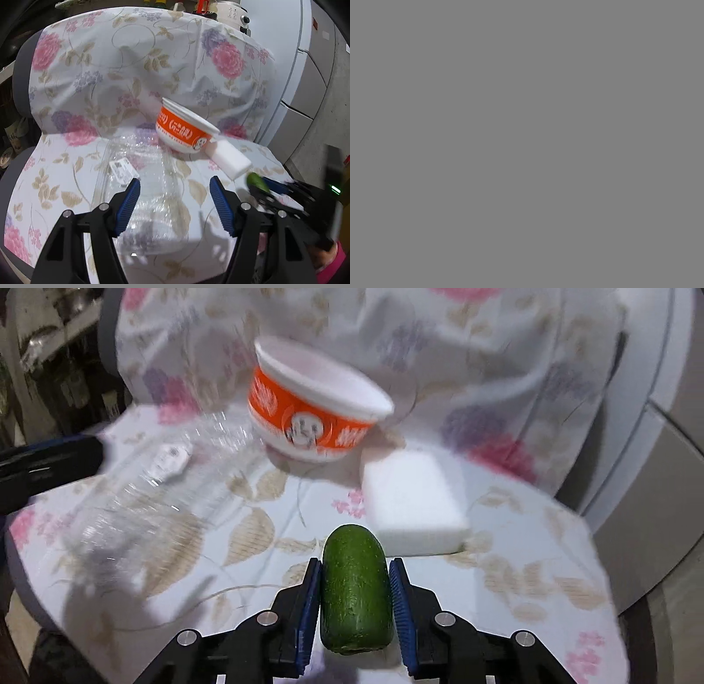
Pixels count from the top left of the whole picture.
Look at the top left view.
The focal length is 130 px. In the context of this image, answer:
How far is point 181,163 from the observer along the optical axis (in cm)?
28.3

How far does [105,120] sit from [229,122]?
0.37m

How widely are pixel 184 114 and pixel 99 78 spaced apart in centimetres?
20.2

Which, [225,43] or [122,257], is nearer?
[122,257]

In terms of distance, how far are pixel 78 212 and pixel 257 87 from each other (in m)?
0.54

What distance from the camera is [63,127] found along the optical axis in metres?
0.28

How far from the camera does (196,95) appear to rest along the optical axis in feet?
1.08

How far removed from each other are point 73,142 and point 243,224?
38.8cm

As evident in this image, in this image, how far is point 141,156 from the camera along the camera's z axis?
0.926 feet

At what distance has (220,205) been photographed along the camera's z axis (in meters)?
0.09

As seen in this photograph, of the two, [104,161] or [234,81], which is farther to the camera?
[234,81]

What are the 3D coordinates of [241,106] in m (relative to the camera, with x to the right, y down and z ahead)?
(0.208, -0.129, 0.371)

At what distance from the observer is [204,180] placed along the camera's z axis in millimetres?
258

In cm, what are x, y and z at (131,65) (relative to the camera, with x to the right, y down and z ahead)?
(-9.2, -17.5, 24.1)

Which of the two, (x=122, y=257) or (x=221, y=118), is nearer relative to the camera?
(x=122, y=257)

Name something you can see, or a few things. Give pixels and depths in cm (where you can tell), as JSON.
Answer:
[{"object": "flowered cloth", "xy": [65, 174], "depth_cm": 20.8}, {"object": "clear crumpled plastic bottle", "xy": [151, 192]}]

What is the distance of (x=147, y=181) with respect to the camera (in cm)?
23.1

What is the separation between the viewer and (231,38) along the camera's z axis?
263mm
